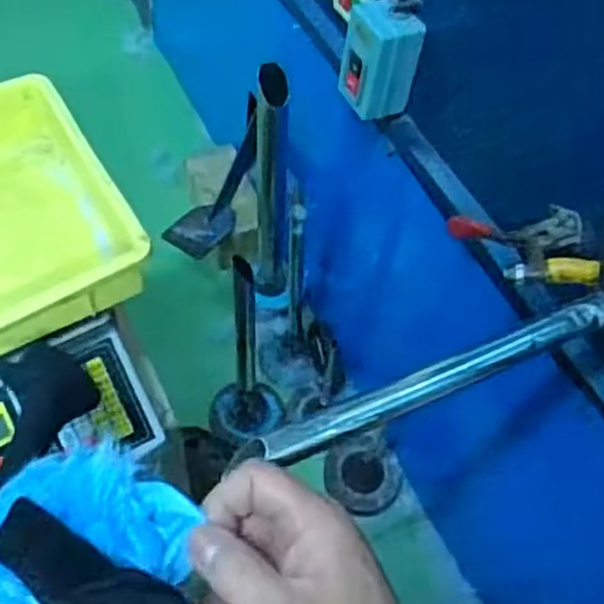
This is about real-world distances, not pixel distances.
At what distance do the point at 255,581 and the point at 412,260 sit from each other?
0.769 meters

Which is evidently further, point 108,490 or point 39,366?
point 39,366

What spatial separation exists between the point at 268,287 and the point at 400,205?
9.62 inches

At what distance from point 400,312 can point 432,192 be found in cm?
35.1

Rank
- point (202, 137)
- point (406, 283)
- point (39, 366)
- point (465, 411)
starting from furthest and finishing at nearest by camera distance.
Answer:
point (202, 137) > point (406, 283) > point (465, 411) > point (39, 366)

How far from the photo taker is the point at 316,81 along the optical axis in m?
1.058

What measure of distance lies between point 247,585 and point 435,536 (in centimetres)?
74.0

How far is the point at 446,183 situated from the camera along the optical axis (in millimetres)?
742

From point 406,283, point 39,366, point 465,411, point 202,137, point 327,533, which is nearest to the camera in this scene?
point 327,533

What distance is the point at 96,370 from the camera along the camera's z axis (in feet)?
2.031

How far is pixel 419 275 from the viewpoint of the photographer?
1.058 metres

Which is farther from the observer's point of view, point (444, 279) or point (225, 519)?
point (444, 279)

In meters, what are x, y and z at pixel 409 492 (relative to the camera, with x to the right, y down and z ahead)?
(0.143, 0.253, 1.033)

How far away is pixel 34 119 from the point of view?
68.9 cm

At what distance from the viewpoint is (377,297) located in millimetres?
1109

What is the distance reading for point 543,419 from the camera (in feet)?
2.967

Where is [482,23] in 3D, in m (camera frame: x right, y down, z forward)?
(0.158, -0.244, 0.663)

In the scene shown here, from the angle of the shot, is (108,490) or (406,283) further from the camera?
(406,283)

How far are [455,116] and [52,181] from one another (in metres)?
0.380

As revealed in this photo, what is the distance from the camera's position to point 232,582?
33.1 centimetres

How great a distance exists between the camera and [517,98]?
0.652m

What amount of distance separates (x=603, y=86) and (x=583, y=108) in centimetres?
2.6

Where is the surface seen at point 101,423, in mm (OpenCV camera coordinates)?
(-163, 98, 621)
